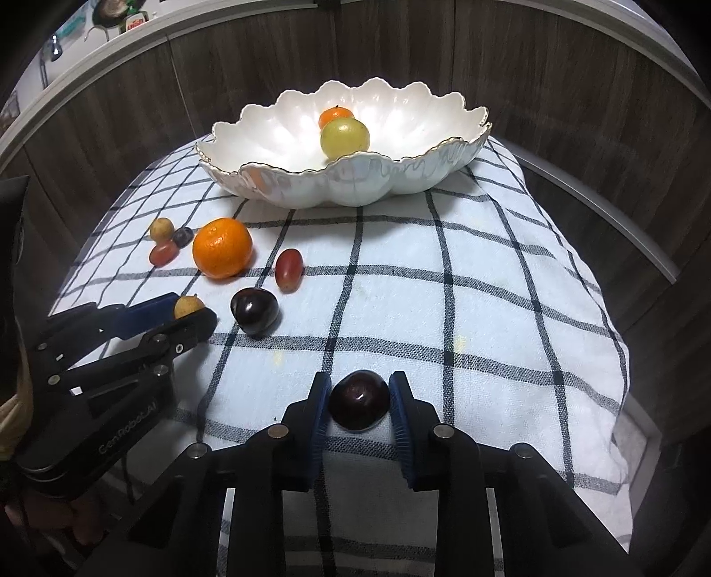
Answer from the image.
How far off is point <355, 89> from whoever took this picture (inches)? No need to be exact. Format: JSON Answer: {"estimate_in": 11}
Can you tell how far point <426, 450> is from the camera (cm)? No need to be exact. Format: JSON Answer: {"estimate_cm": 7}
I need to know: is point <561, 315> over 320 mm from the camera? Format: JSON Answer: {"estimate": false}
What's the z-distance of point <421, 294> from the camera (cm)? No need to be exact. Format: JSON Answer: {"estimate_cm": 16}
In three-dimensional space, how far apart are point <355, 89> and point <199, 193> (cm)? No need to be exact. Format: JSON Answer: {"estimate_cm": 25}
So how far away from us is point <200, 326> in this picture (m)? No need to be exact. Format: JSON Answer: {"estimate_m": 0.14}
